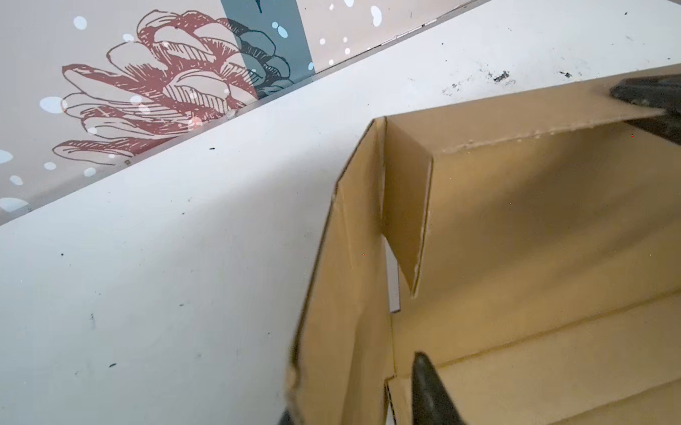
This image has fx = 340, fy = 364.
Between the spot at (82, 324) and the spot at (2, 228), what's closest to the camera? The spot at (82, 324).
what's the real distance the spot at (151, 147) to the spot at (416, 376)
Round it. Write numbers in words. Forty-three centimetres.
Guess how far the spot at (151, 147) is from the lens. Round it. Write numbers in words. Forty-three centimetres.
Range to the spot at (667, 37)? Round it. Write numbers in words. Forty centimetres.
